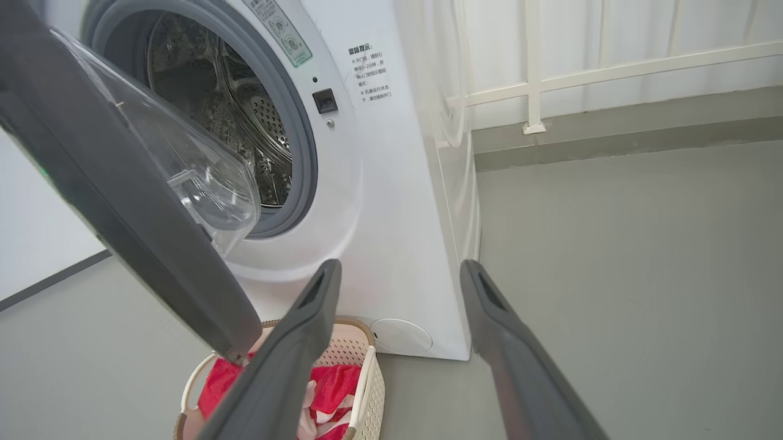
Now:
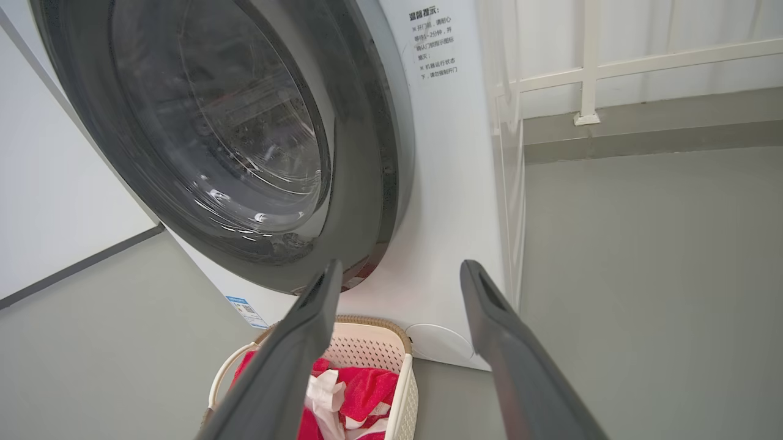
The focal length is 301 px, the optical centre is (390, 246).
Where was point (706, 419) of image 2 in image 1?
[634, 387]
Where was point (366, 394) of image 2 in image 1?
[335, 389]
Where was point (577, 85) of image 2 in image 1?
[524, 98]
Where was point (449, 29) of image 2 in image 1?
[381, 62]
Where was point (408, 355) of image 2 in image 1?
[372, 347]
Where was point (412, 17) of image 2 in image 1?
[351, 52]
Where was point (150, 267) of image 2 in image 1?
[113, 286]
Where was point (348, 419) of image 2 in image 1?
[319, 413]
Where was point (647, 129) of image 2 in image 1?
[586, 136]
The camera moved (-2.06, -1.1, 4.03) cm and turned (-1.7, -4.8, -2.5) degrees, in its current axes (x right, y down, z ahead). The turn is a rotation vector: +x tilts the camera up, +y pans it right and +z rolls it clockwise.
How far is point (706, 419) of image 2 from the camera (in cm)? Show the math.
Match in image 1: (634, 387)
Lens distortion: too large to triangulate
Depth by eye ≈ 34.9 cm
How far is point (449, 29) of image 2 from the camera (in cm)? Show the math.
Match in image 1: (381, 62)
Lens distortion: small
Corrected for the turn = (381, 62) rotated by (1.7, 4.8, 2.5) degrees = (415, 49)
Shift in x = 415 - 449 = -34 px
Pixels from centre = 415 - 390 = 25 px
Depth = (focal length · move right - pixels from centre · move ahead) / shift = (301 · (-2.06) - 25 · 4.03) / (-34) = (-620.06 - 100.75) / (-34) = -720.81 / (-34) = 21.2 cm
